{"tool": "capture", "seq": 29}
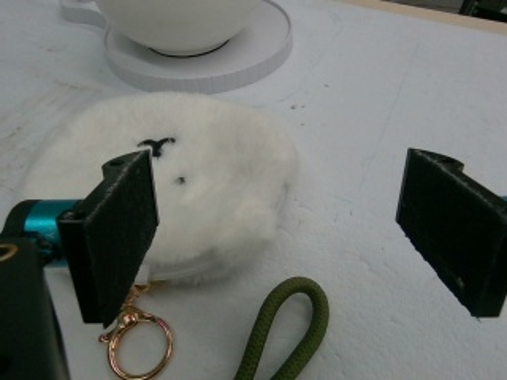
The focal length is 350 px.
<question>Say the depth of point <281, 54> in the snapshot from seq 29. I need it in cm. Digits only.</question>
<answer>28.6</answer>
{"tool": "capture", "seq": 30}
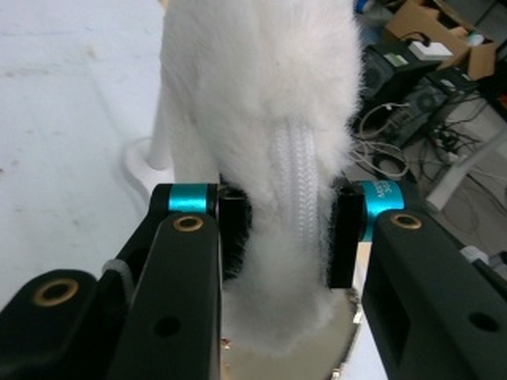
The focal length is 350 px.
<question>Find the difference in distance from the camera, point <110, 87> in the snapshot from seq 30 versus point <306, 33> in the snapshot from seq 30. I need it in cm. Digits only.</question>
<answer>26.3</answer>
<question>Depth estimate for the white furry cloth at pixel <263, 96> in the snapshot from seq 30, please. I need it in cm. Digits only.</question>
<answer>9.4</answer>
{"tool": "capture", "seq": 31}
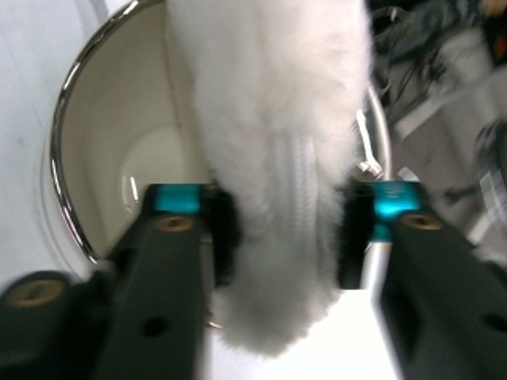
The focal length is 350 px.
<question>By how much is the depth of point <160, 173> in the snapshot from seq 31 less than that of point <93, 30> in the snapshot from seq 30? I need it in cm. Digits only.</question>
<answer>20.9</answer>
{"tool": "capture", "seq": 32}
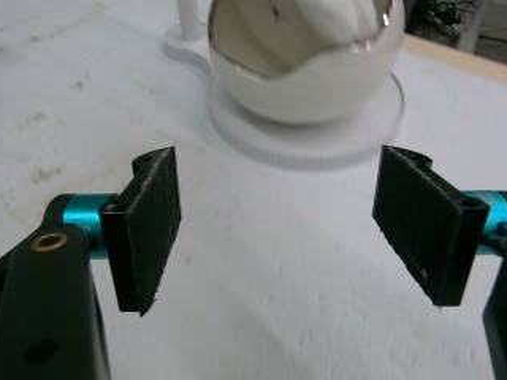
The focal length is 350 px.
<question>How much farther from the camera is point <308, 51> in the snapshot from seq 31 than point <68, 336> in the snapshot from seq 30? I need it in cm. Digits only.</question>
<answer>4.7</answer>
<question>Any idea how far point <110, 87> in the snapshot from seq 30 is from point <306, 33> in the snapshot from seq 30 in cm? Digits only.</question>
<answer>31.7</answer>
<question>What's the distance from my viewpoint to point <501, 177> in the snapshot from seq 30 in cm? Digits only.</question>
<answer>182.7</answer>
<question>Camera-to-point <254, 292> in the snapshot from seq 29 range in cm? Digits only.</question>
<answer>16.3</answer>
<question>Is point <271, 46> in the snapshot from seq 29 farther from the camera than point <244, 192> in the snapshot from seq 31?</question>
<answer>yes</answer>
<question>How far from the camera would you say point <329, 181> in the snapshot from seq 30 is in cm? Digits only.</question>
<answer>9.3</answer>
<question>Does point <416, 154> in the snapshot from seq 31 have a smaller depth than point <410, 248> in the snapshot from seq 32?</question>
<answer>no</answer>
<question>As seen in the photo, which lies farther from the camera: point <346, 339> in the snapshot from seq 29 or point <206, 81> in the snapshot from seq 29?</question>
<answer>point <206, 81> in the snapshot from seq 29</answer>
